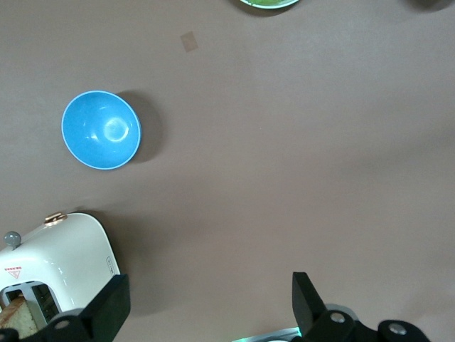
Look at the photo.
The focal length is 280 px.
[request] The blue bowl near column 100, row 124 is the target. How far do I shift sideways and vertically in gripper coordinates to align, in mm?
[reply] Left 229 millimetres and up 123 millimetres.
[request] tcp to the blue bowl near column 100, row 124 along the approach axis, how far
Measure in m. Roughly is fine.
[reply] ~0.35 metres.
